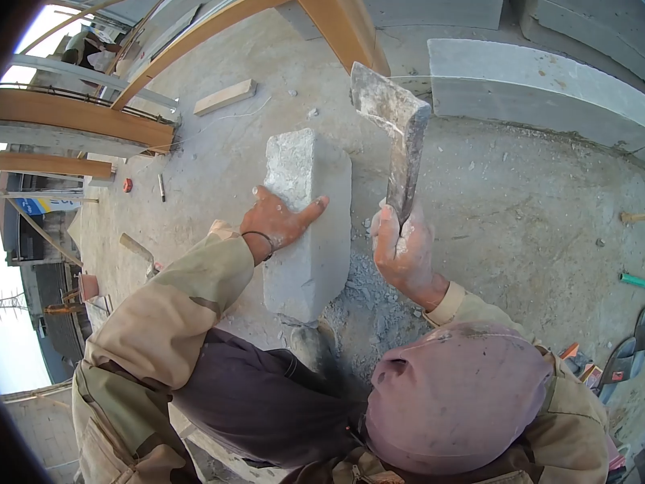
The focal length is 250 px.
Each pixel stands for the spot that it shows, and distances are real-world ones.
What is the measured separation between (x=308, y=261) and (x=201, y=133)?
74.4 centimetres

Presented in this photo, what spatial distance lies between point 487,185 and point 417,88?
0.953 ft

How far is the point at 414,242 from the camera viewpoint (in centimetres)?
26.2

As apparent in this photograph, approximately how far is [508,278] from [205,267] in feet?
1.866

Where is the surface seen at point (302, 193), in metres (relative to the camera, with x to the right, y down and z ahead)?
(-0.034, -0.079, 0.397)

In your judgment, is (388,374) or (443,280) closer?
(388,374)

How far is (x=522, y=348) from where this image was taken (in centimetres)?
11.9

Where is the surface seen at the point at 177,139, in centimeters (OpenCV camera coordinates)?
(-64.3, -43.5, 87.6)

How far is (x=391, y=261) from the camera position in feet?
0.916

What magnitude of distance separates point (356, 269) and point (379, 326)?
5.84 inches

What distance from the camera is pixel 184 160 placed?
2.784 feet

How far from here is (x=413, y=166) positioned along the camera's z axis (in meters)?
0.211

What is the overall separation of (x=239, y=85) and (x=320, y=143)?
53.0 cm

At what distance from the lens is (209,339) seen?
0.290m

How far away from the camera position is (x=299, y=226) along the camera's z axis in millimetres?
367

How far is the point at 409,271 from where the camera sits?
0.278 metres

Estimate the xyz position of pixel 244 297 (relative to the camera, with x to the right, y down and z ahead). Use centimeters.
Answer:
(-24.4, 17.2, 73.2)

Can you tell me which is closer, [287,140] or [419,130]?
[419,130]

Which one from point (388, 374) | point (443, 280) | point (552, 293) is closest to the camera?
point (388, 374)

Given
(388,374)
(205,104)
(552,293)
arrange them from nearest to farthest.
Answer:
(388,374), (552,293), (205,104)

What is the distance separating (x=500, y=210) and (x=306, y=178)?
41.3 centimetres

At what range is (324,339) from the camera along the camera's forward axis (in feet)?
1.991
